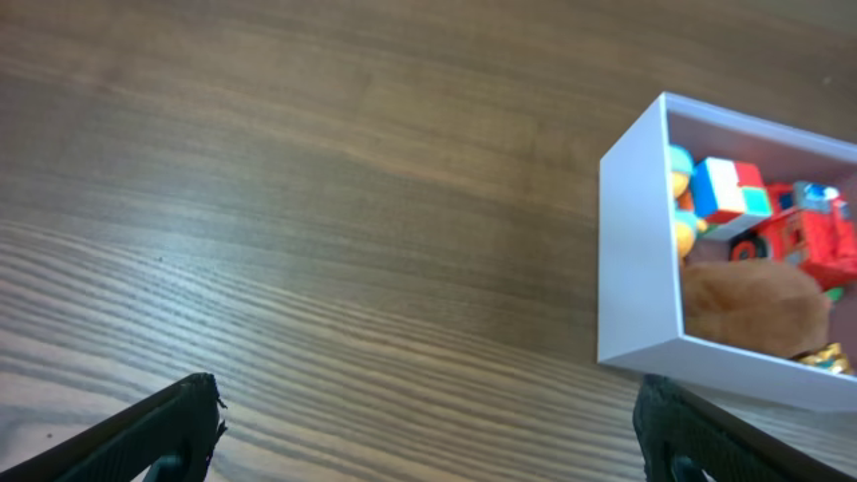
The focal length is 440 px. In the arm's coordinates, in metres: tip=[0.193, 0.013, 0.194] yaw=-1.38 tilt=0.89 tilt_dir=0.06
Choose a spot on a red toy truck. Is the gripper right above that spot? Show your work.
Red toy truck: pixel (805, 238)
Spot straight below the gripper: (376, 424)
Error right in the image ~ 0.313 m
Error up in the image ~ 0.132 m
Image right, in the arm's axes = (cos(yaw), sin(yaw)) = (cos(-1.38), sin(-1.38)) = (0.190, -0.982)
Image up, in the arm's axes = (-sin(yaw), cos(yaw)) = (0.982, 0.190)
Move = error right * image right + error up * image up = 0.313 * (0.190, -0.982) + 0.132 * (0.982, 0.190) = (0.189, -0.282) m
Goal = tip + move = (0.193, 0.013) + (0.189, -0.282) = (0.382, -0.269) m
Distance to move = sqrt(0.189**2 + (-0.282)**2) = 0.339 m
Lined up (within 0.02 m)? 0.339 >= 0.02, so no
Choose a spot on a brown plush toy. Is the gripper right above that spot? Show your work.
Brown plush toy: pixel (757, 305)
Spot straight below the gripper: (376, 424)
Error right in the image ~ 0.244 m
Error up in the image ~ 0.074 m
Image right, in the arm's axes = (cos(yaw), sin(yaw)) = (cos(-1.38), sin(-1.38)) = (0.190, -0.982)
Image up, in the arm's axes = (-sin(yaw), cos(yaw)) = (0.982, 0.190)
Move = error right * image right + error up * image up = 0.244 * (0.190, -0.982) + 0.074 * (0.982, 0.190) = (0.119, -0.226) m
Goal = tip + move = (0.193, 0.013) + (0.119, -0.226) = (0.312, -0.213) m
Distance to move = sqrt(0.119**2 + (-0.226)**2) = 0.255 m
Lined up (within 0.02 m)? 0.255 >= 0.02, so no
